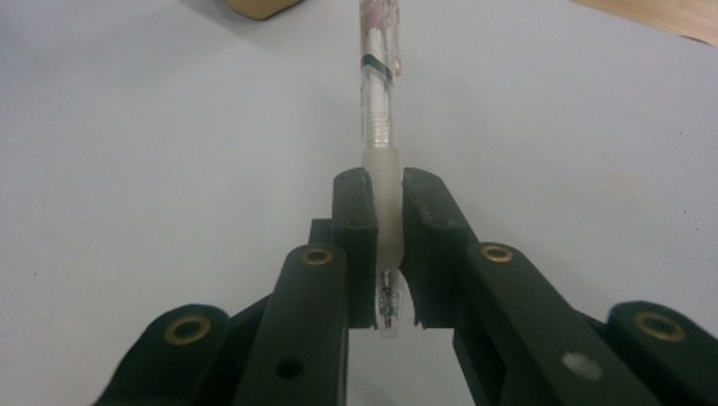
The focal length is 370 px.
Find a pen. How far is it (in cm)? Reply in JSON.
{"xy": [385, 163], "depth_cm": 10.4}
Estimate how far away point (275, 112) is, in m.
0.213
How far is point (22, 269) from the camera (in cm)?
16.7
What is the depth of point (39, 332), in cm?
15.1
